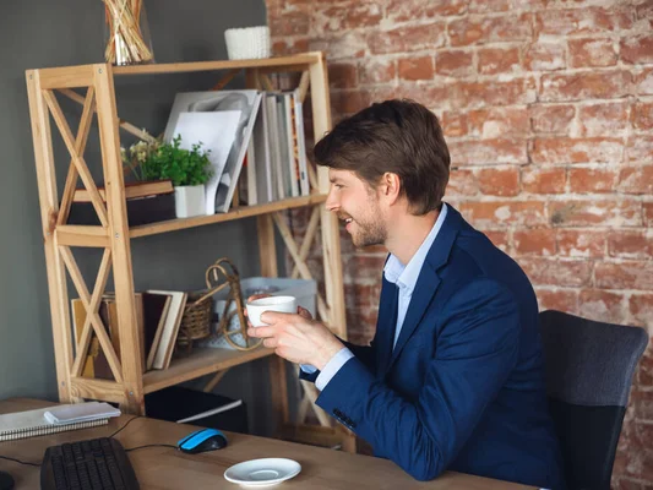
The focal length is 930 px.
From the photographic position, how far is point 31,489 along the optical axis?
1.77m

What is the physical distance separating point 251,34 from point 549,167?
0.98 m

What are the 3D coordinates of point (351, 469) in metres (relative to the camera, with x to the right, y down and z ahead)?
(0.05, 0.42, 1.76)

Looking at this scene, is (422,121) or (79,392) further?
(79,392)

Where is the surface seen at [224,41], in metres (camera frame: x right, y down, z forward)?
(-0.34, -0.69, 3.16)

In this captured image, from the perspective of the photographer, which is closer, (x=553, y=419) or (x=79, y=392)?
(x=553, y=419)

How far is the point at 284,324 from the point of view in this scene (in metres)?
1.77

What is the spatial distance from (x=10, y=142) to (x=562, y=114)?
61.5 inches

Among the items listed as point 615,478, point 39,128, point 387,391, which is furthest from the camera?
point 615,478

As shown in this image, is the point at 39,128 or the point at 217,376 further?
the point at 217,376

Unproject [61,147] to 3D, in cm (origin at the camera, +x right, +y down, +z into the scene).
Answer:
(-73, -27, 256)

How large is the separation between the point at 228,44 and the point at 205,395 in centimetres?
108

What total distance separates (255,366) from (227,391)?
0.50 ft

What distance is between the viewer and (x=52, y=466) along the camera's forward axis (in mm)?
1834

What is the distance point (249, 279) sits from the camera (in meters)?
3.11

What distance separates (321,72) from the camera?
9.70ft

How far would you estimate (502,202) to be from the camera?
290 cm

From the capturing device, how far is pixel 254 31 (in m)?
2.84

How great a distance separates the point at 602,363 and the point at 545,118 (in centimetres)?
111

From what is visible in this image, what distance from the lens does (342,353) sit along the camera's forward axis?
5.72ft

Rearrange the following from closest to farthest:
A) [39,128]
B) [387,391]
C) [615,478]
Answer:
1. [387,391]
2. [39,128]
3. [615,478]

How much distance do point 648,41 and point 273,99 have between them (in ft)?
3.58

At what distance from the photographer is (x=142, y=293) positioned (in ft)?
8.22
